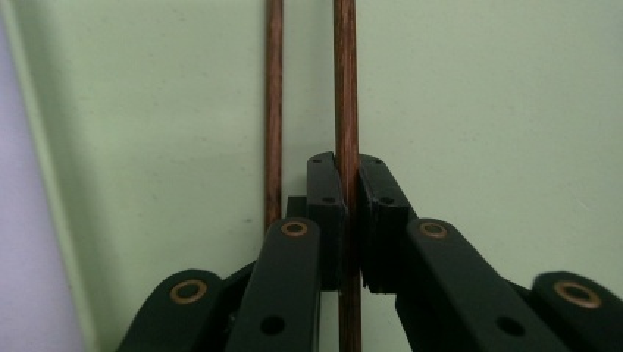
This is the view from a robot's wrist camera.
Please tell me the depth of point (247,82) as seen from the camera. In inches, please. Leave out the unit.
4.3
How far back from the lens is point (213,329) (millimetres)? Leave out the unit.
56
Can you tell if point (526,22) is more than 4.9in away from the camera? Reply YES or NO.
YES.
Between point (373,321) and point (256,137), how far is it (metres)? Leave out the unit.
0.072
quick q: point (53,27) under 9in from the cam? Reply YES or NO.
YES.
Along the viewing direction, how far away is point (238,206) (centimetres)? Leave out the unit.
10.1
